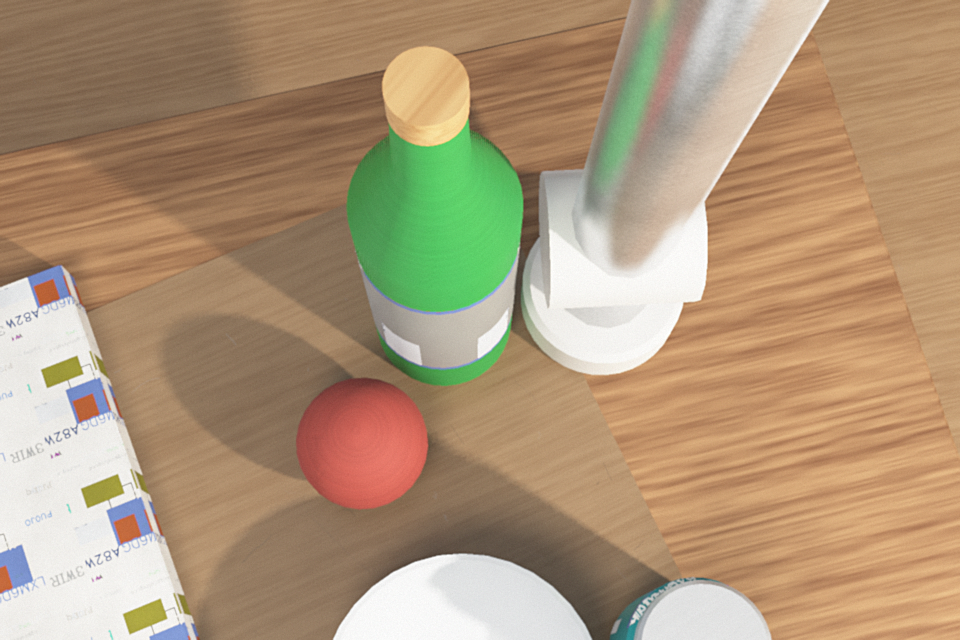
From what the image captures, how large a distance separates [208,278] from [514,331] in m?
0.18

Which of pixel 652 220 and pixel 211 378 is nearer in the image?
pixel 652 220

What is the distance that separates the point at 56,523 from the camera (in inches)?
26.93

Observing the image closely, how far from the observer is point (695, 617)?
0.59 meters

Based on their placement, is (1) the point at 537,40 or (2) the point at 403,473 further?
(1) the point at 537,40

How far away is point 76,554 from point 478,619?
212 millimetres

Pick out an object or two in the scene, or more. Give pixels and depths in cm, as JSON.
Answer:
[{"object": "ball", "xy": [362, 443], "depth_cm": 65.2}]

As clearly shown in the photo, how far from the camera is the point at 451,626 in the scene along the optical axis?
69.0 cm

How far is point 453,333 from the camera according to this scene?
624 mm

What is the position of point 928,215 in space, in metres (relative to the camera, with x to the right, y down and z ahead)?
(0.513, -0.119, 1.493)

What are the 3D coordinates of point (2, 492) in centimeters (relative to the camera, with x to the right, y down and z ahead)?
(-25.2, 9.1, 68.8)

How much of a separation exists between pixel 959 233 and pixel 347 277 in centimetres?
97.0

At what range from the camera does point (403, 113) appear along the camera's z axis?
44.8 centimetres

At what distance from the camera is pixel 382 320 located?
0.65 meters

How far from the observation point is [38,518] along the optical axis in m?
0.69

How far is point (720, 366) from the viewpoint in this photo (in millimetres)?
735

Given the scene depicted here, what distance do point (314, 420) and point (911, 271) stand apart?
3.274 ft

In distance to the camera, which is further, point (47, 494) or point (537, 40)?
point (537, 40)
